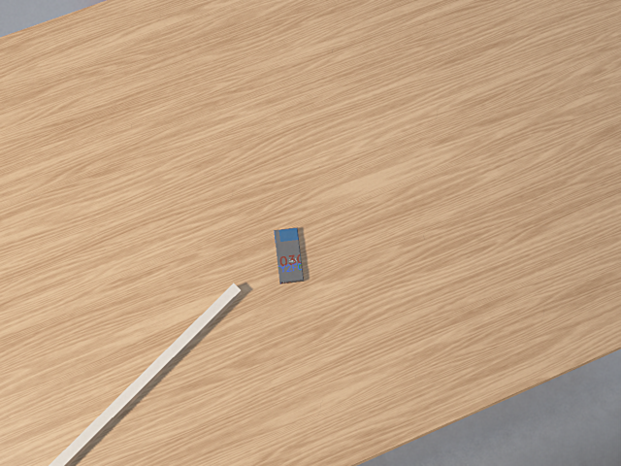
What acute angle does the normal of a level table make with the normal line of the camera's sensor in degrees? 18
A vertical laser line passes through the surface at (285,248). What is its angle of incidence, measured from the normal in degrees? 0
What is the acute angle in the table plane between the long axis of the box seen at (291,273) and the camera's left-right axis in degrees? 83
